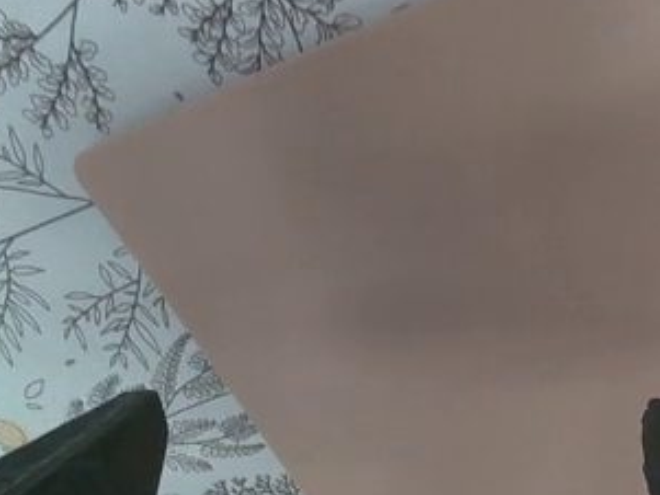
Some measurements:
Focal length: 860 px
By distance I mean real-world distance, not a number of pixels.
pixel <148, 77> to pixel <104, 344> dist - 7.0 centimeters.
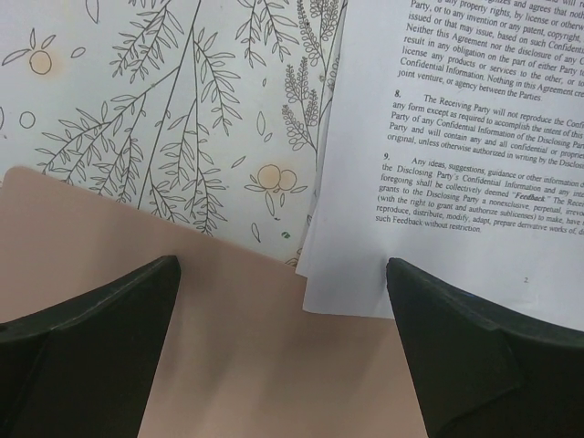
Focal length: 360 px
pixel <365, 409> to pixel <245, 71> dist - 16.5 centimeters.
